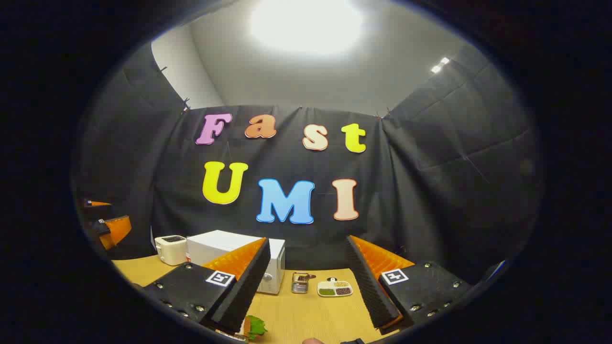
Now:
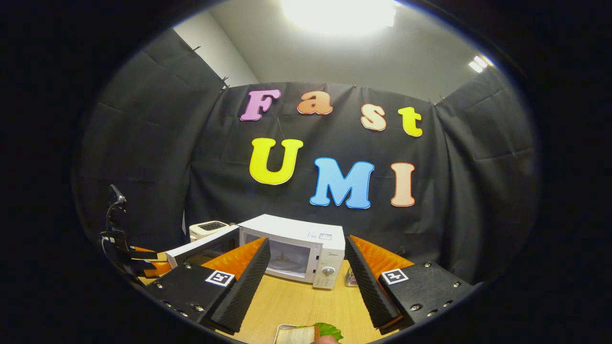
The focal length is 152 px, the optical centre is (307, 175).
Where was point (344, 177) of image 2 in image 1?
[286, 195]
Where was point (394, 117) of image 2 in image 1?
[337, 135]
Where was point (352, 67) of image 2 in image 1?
[308, 85]
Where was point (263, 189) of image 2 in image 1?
[216, 208]
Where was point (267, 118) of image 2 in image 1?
[218, 142]
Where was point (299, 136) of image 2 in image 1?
[245, 159]
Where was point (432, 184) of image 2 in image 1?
[377, 197]
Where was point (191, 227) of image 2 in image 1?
[156, 239]
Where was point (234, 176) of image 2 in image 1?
[190, 196]
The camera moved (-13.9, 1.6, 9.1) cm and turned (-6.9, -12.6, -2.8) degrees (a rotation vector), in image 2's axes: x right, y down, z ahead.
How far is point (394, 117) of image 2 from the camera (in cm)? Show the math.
Match in image 1: (337, 135)
Lens distortion: too large to triangulate
Depth ≈ 84.9 cm
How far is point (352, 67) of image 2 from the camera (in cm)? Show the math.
Match in image 1: (308, 85)
Lens distortion: too large to triangulate
Depth ≈ 163.3 cm
